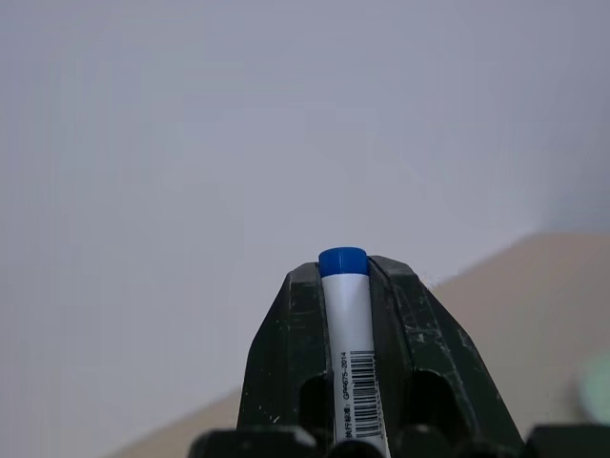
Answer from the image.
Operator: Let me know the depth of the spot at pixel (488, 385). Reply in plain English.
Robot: 6.0 centimetres.
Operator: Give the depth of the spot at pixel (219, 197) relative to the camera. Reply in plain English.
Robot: The camera is 48.1 centimetres from the spot at pixel (219, 197).
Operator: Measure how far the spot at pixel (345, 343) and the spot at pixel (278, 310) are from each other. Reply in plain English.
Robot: They're about 1.7 centimetres apart.
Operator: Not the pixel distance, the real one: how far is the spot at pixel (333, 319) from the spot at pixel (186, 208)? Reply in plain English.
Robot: It's about 41.6 centimetres.
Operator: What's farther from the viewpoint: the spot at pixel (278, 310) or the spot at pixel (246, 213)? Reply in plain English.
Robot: The spot at pixel (246, 213) is more distant.
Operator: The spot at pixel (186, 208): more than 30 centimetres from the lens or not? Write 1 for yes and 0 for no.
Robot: 1
